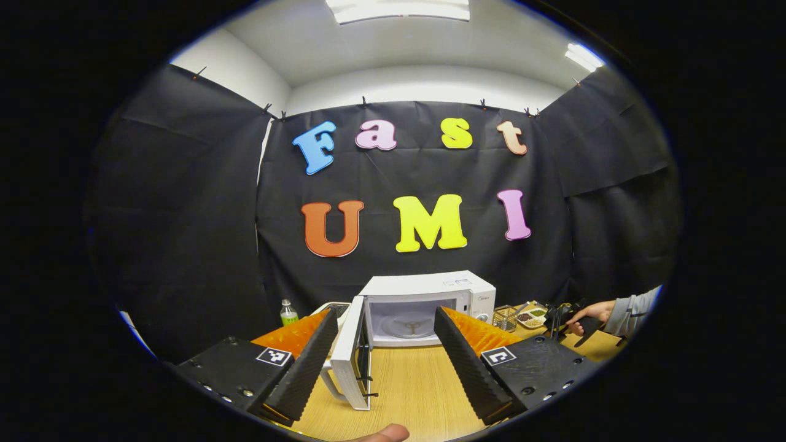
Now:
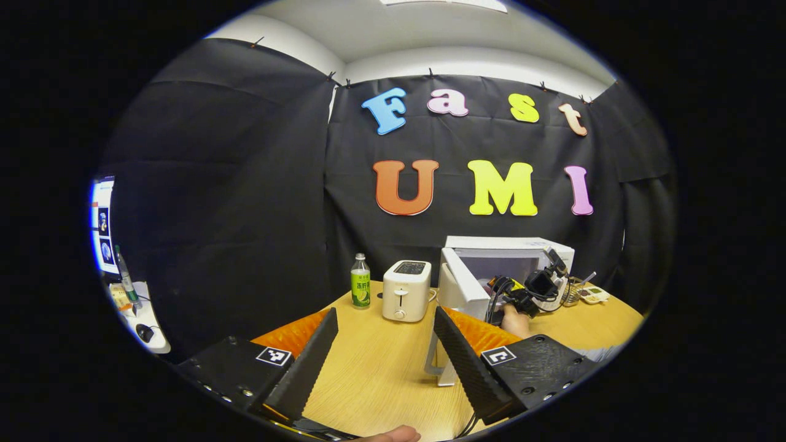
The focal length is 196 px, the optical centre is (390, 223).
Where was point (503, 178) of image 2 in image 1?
[430, 213]
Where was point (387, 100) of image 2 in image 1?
[317, 136]
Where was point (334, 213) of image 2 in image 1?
[269, 255]
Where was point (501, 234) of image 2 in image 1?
[427, 270]
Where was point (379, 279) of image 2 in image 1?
hidden
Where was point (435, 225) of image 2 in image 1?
[363, 265]
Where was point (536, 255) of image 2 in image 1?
[453, 296]
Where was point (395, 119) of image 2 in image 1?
[323, 157]
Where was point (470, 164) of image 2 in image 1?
[396, 202]
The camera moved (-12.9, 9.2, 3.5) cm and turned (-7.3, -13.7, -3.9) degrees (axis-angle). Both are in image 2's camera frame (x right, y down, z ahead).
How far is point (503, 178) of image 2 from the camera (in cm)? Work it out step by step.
Match in image 1: (430, 213)
Lens distortion: too large to triangulate
Depth ≈ 79.3 cm
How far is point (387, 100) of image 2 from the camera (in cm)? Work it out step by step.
Match in image 1: (317, 136)
Lens distortion: too large to triangulate
Depth ≈ 95.3 cm
